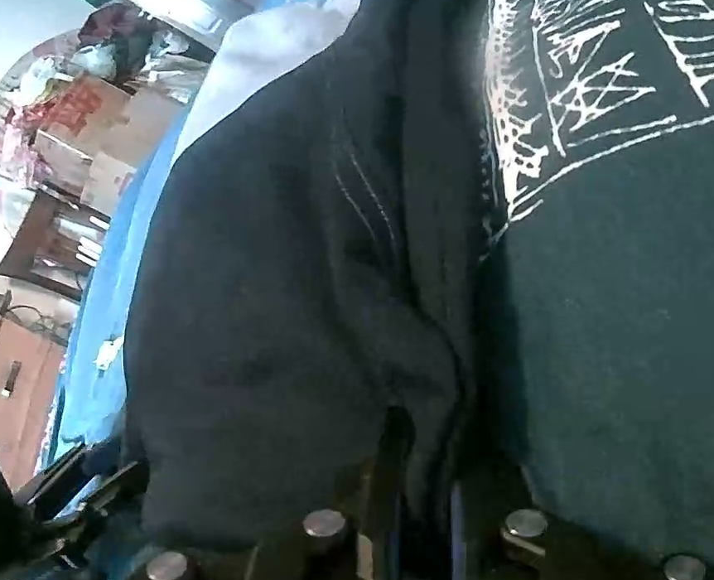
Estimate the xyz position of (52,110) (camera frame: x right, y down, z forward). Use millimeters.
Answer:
(-1257, -716, 1700)

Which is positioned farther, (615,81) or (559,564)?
(615,81)

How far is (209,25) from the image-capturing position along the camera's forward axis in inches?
90.12

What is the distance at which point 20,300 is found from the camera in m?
1.69

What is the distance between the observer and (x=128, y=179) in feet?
5.83

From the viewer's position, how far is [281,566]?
0.07 metres

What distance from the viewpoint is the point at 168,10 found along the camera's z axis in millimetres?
2120

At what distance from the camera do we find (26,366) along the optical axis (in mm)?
1340

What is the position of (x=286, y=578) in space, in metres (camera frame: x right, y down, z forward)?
(-0.012, 0.043, 0.067)

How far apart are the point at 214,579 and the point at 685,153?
129 millimetres

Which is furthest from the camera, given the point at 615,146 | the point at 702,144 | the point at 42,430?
the point at 42,430

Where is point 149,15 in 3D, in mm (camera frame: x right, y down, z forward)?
(-1078, -1348, 2116)

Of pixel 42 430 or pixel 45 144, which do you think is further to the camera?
pixel 45 144

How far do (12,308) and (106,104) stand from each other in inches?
34.82

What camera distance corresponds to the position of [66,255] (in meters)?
1.85

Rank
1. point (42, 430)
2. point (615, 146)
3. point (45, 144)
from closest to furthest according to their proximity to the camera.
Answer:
point (615, 146), point (42, 430), point (45, 144)

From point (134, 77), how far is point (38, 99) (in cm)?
49.6

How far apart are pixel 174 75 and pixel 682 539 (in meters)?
2.44

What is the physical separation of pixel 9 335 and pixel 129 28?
159.8 cm

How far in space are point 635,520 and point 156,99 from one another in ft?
7.49

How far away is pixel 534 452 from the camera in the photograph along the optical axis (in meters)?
0.11

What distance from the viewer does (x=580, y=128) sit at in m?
0.13

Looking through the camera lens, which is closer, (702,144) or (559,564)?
(559,564)
